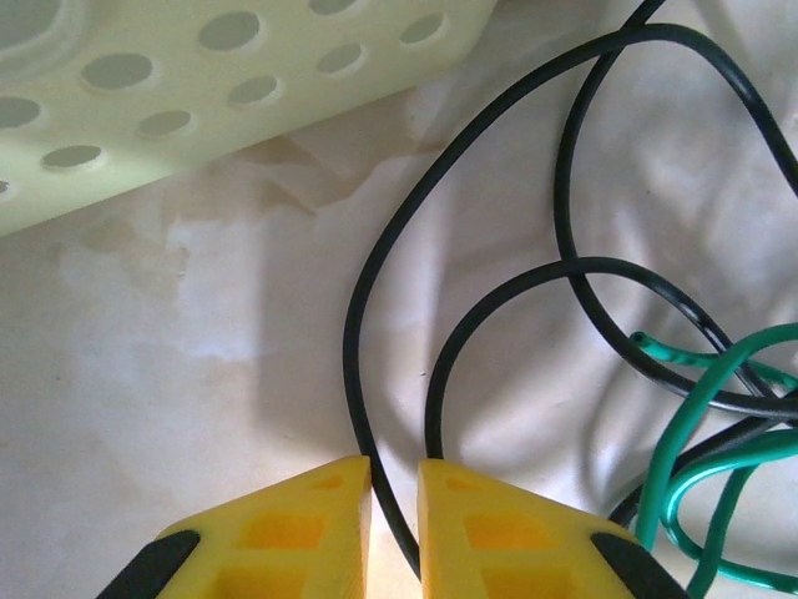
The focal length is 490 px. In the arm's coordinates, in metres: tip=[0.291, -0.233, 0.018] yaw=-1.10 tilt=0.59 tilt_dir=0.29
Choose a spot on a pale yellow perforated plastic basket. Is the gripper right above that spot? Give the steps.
Pale yellow perforated plastic basket: at (126, 92)
Spot straight below the gripper: (392, 477)
Gap right in the image ≈ -0.040 m
Gap up in the image ≈ 0.058 m
Image right, in the arm's axes = (cos(yaw), sin(yaw)) = (cos(-1.10), sin(-1.10)) = (0.454, -0.891)
Image up, in the arm's axes = (-sin(yaw), cos(yaw)) = (0.891, 0.454)
Move = gap right × image right + gap up × image up = -0.040 × (0.454, -0.891) + 0.058 × (0.891, 0.454) = (0.034, 0.062) m
New position = tip + move = (0.291, -0.233) + (0.034, 0.062) = (0.325, -0.171) m
Distance to move = √(0.034² + 0.062²) = 0.071 m
Lined up (within 0.02 m)? 0.071 ≥ 0.02, so no
